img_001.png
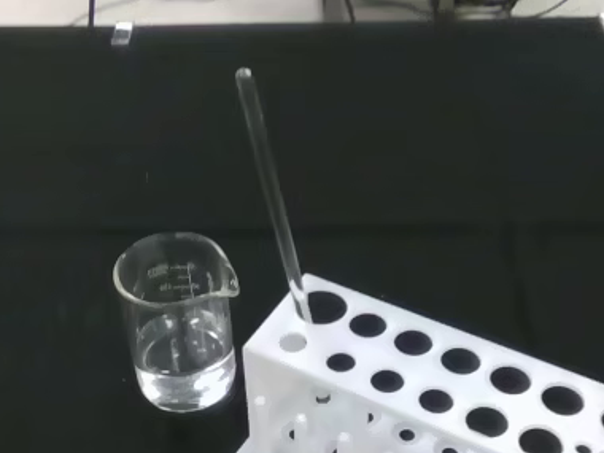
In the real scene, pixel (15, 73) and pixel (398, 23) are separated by 15.3 inches, point to point.
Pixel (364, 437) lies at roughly 20.9 inches from the camera.
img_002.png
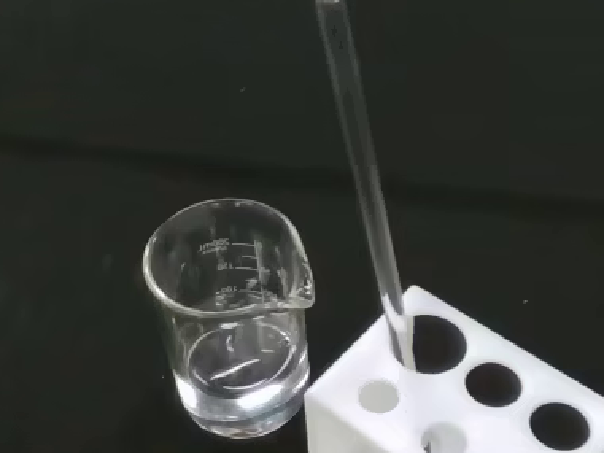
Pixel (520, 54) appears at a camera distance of 25.7 inches.
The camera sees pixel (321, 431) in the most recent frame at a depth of 15.3 inches.
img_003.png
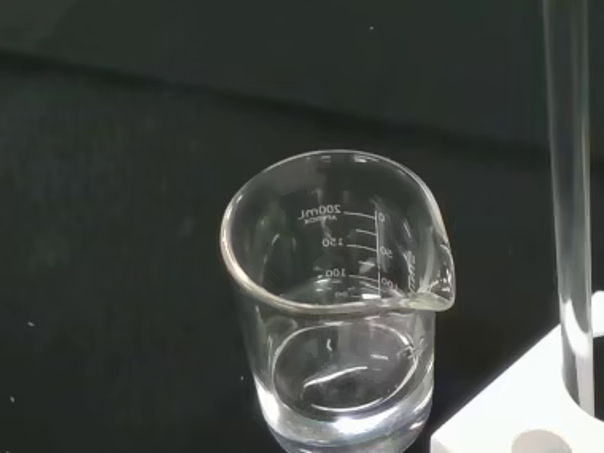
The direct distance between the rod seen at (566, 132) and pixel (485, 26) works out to 12.8 inches.
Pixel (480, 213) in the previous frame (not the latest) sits 21.9 inches from the camera.
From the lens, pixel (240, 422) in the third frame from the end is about 24.2 inches away.
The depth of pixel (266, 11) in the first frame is 104.1 inches.
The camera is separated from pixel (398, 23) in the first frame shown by 40.1 inches.
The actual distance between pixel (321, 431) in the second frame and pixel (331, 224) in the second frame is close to 7.4 inches.
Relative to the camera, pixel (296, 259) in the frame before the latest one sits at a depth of 16.1 inches.
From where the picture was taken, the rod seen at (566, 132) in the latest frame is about 8.1 inches away.
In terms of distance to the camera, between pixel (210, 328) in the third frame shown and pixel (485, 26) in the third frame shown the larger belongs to pixel (485, 26) in the third frame shown.
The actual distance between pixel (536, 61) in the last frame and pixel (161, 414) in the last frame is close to 10.4 inches.
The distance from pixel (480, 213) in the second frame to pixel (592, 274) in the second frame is 2.8 inches.
